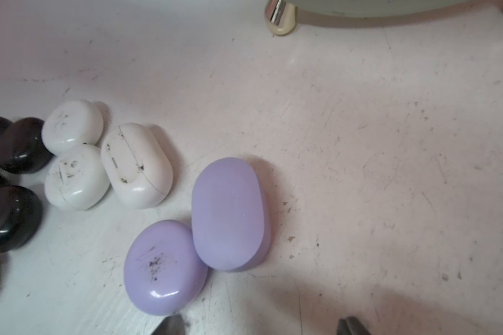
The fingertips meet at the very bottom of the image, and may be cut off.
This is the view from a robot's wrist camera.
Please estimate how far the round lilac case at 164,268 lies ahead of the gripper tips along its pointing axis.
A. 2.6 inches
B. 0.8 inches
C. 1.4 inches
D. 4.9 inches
C. 1.4 inches
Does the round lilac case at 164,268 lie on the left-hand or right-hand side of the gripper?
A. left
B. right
A. left
